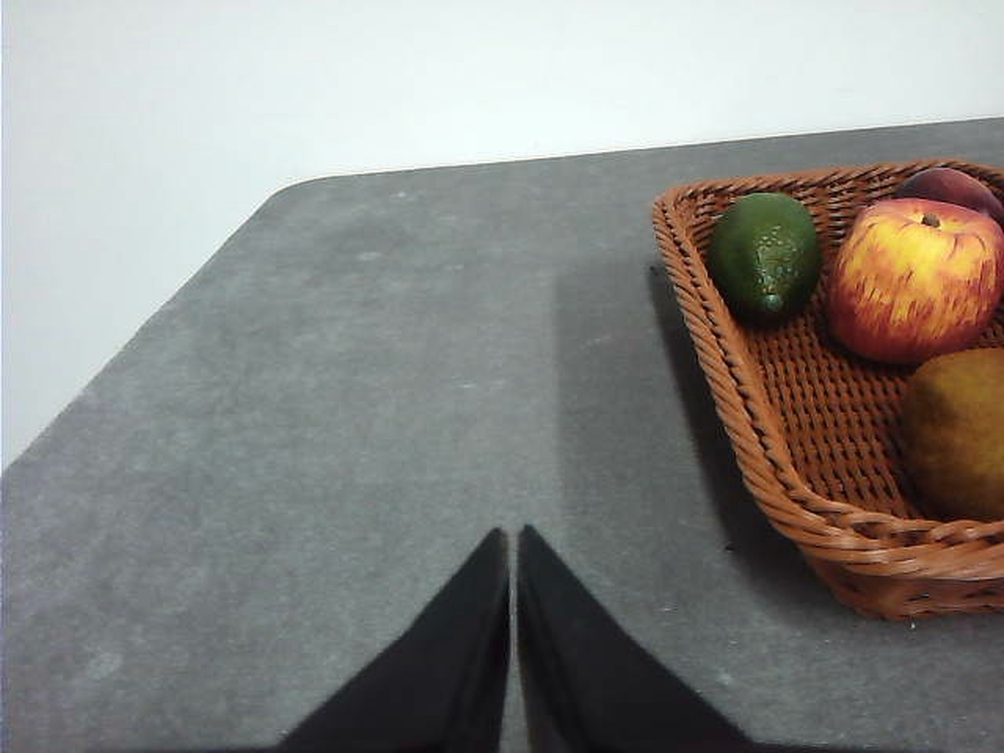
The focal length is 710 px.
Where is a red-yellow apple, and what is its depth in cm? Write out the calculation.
Pixel: (915, 291)
Edge pixels: (906, 362), (927, 200)
Apparent span = sqrt((927 - 906)^2 + (362 - 200)^2) = 163 px
Real span: about 7.4 cm
Depth = focal length * real span / apparent span = 710 * 7.4 / 163 = 32.2 cm
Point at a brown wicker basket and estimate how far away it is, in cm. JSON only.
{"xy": [810, 411], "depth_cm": 31.3}
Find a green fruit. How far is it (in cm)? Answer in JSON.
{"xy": [764, 259], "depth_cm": 34.7}
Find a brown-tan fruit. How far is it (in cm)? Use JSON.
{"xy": [953, 400], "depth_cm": 24.4}
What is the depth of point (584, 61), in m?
0.654
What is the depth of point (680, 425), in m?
0.330
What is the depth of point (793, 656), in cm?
22.7
